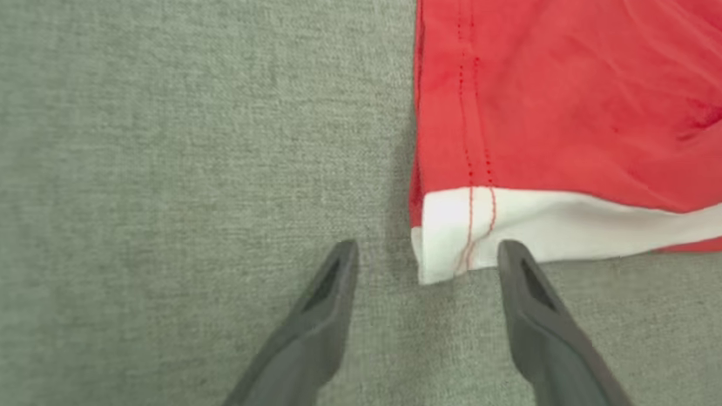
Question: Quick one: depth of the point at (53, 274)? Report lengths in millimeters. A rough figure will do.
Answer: 92 mm

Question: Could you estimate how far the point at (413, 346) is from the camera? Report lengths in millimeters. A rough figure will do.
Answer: 107 mm

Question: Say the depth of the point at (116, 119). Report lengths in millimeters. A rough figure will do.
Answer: 102 mm

